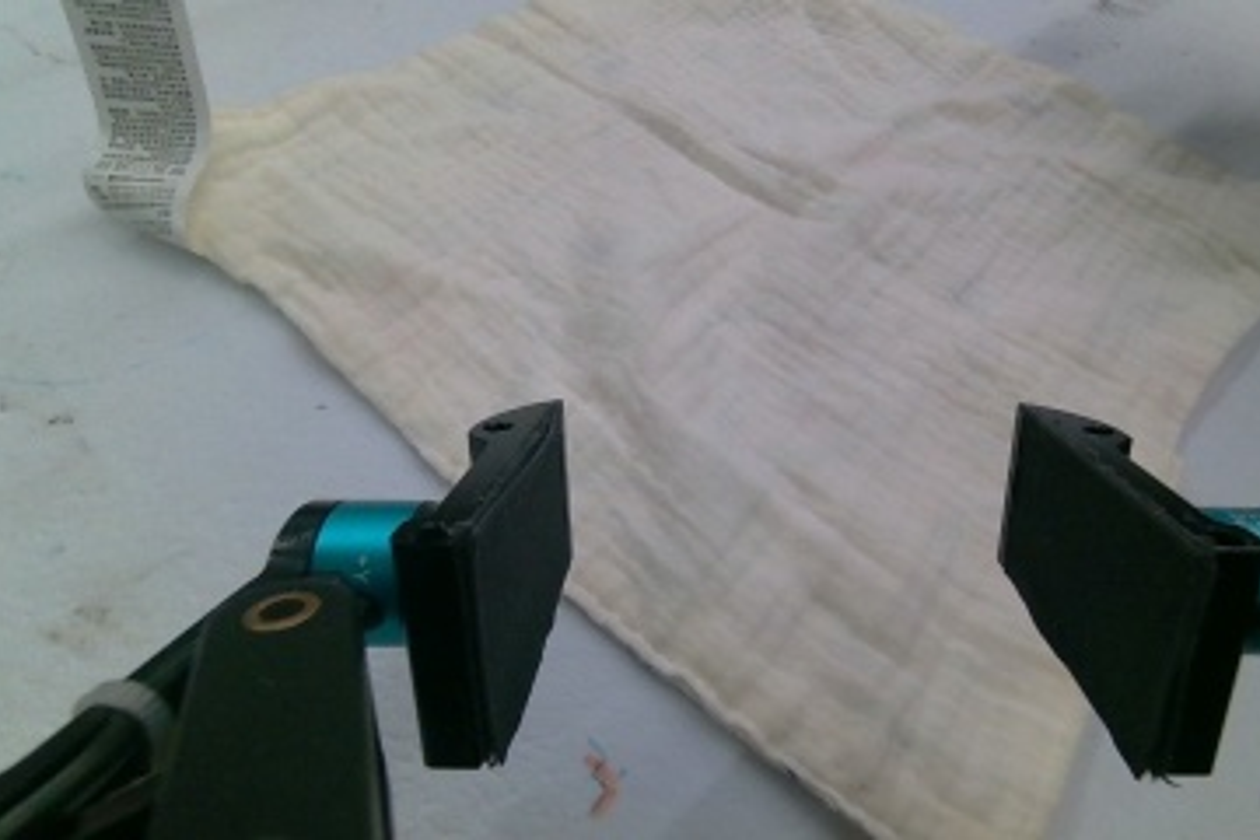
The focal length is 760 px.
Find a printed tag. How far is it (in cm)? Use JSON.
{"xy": [141, 110], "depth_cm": 20.3}
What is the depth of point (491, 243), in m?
0.225
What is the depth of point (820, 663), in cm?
16.1
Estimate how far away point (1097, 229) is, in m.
0.265
